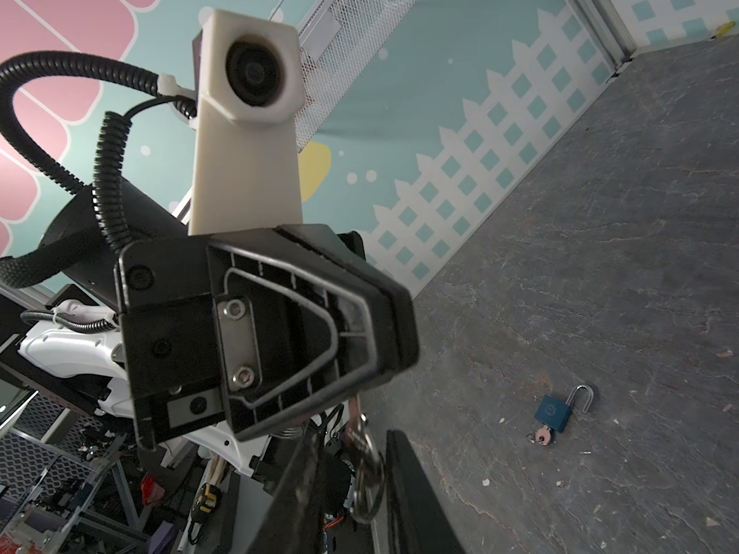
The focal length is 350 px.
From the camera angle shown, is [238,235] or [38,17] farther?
[38,17]

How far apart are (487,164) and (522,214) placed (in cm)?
16.2

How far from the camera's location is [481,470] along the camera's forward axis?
1.221 ft

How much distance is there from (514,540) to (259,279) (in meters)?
0.341

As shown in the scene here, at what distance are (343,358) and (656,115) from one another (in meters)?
0.580

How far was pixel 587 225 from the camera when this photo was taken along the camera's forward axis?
447 mm

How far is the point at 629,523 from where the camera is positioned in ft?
0.869

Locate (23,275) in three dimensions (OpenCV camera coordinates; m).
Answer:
(-0.155, -0.001, 0.148)

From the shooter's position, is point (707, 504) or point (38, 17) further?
point (38, 17)

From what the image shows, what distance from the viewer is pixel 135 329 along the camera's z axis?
4.43 inches

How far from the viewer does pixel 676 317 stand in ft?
1.029

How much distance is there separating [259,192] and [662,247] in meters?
0.402

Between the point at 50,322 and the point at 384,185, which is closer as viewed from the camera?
the point at 50,322

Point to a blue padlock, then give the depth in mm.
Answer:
(554, 412), 338 mm

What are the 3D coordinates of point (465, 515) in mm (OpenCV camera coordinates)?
(94, 221, 359)

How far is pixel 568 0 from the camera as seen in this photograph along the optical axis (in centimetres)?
58.7

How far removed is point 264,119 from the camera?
0.126m

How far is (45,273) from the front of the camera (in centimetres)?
15.7

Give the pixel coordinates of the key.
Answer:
(357,429)
